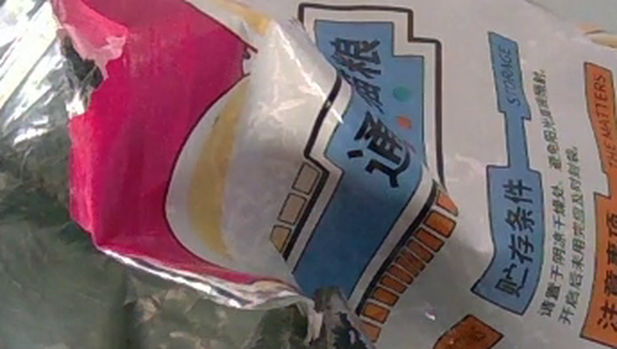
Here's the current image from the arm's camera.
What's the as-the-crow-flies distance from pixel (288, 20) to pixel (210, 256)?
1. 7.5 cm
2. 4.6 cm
2
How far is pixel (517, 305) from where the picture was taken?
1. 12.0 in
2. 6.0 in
2
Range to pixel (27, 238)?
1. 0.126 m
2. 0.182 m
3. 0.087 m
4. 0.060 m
2
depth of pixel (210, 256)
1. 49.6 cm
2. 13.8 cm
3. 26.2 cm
2
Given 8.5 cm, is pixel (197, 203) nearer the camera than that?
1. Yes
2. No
2
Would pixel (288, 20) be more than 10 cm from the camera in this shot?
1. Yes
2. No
1
